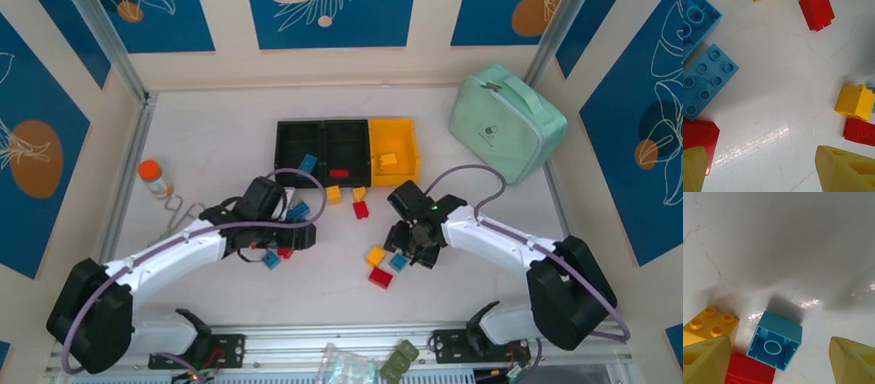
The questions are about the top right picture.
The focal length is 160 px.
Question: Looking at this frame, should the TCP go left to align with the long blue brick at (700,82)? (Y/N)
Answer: Y.

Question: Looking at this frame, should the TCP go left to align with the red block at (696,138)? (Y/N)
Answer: Y.

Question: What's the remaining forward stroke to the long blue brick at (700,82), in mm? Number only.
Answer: 55

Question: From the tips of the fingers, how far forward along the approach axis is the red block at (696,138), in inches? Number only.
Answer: 1.0

